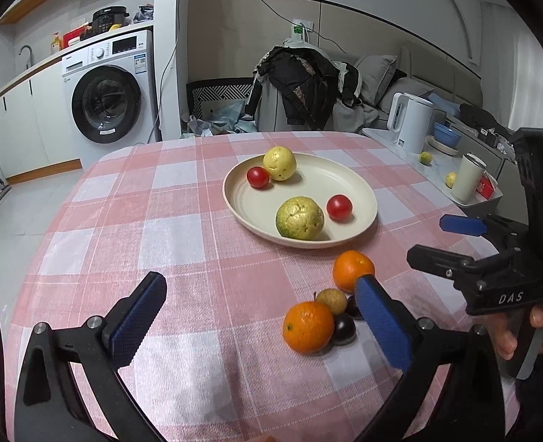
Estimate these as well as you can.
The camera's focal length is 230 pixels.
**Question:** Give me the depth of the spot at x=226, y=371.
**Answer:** 138 mm.

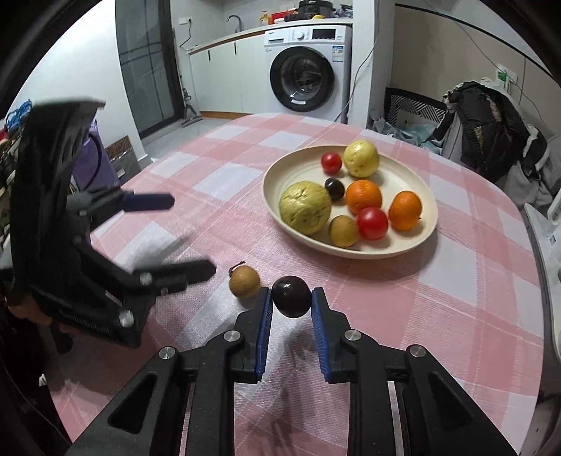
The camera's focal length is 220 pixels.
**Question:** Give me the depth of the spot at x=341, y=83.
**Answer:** 969 mm.

